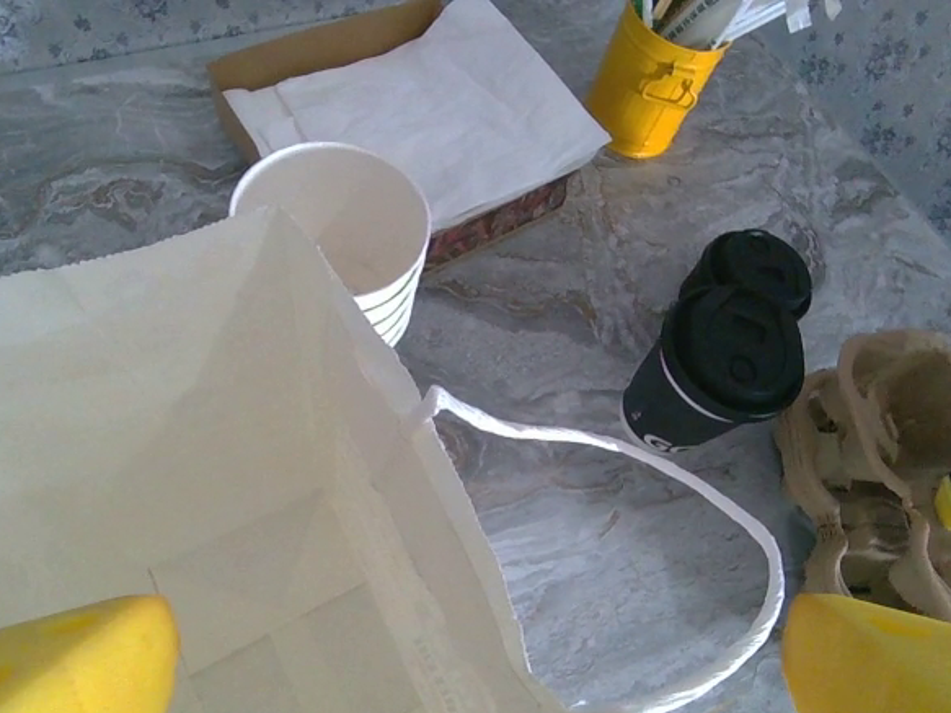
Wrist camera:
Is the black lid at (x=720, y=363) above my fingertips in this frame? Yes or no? Yes.
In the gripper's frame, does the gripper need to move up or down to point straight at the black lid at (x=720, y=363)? Down.
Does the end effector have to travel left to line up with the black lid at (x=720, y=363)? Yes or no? No.
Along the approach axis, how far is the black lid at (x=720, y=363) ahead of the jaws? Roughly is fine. 27 cm.
